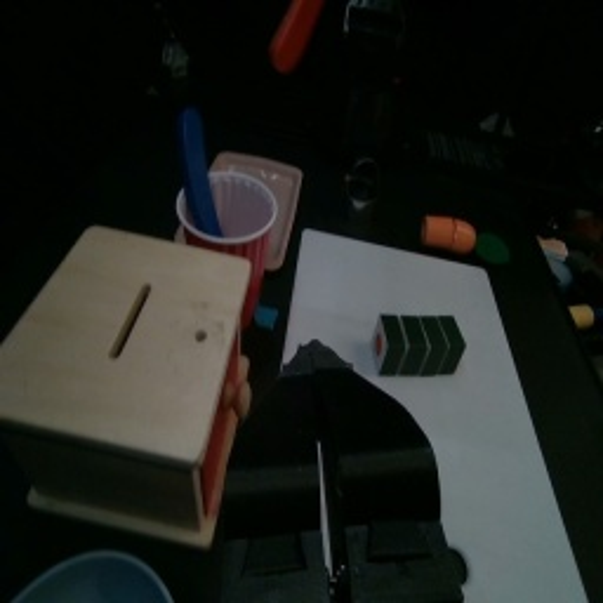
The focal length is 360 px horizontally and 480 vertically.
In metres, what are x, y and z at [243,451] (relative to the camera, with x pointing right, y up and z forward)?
(-0.013, -0.023, 0.079)

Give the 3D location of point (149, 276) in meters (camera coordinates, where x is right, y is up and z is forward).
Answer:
(-0.130, 0.020, 0.309)

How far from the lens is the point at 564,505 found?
14.28 inches

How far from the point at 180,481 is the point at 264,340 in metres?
0.205

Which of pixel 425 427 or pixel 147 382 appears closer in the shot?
pixel 147 382

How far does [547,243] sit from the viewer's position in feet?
3.060

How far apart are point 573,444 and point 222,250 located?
0.419 m

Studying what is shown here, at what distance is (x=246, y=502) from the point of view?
7.1 centimetres

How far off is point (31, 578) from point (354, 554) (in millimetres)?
331

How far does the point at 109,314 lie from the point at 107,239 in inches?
3.03

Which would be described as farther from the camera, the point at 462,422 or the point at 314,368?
the point at 462,422

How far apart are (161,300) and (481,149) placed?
2.736 ft

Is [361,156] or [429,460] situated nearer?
[429,460]

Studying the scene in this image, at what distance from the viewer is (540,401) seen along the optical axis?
43.5 cm

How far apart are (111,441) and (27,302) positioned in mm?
304

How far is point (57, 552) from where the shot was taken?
29.2cm

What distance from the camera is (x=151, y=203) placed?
1.890ft

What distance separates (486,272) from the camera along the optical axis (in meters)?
0.571

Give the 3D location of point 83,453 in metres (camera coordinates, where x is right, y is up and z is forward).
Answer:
(-0.149, -0.074, 0.245)

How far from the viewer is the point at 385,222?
2.025ft

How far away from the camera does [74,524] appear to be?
0.305 metres

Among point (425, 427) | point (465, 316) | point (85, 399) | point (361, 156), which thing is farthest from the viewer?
point (361, 156)

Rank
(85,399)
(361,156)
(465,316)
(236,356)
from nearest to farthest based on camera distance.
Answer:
(85,399), (236,356), (465,316), (361,156)
